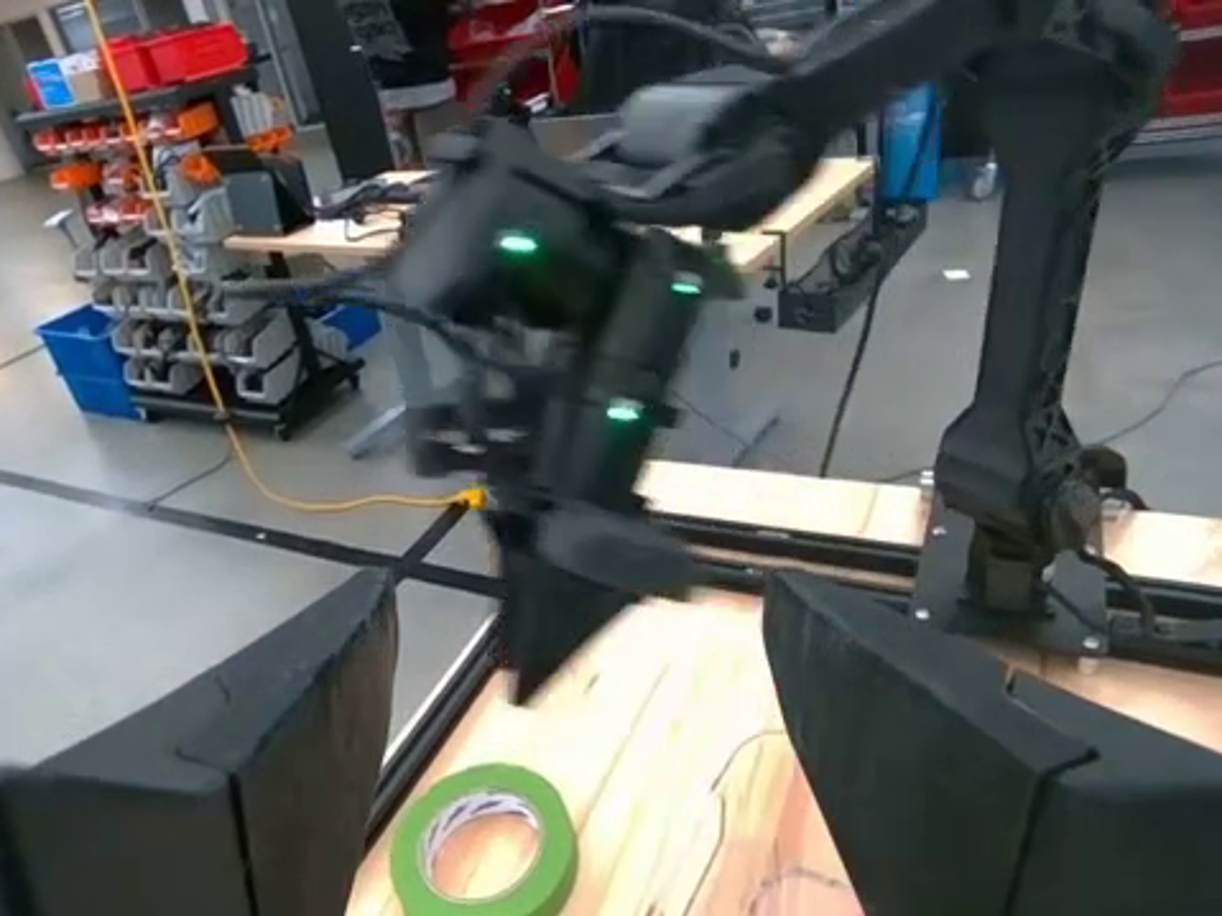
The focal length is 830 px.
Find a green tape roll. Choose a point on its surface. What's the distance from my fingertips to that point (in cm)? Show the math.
Where the fingertips would meet: at (591, 611), depth ~ 11.0 cm
Green tape roll: at (483, 792), depth ~ 56.9 cm
Ahead = object depth - fingertip depth = 56.9 - 11.0 = 45.9 cm
Right of the fingertips ~ -3.2 cm
Down from the fingertips ~ 20.5 cm
Distance = sqrt(ahead**2 + right**2 + down**2) = sqrt(45.9**2 + (-3.2)**2 + 20.5**2) = 50.4 cm
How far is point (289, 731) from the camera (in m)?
0.068
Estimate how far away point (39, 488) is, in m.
3.176
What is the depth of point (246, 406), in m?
3.190
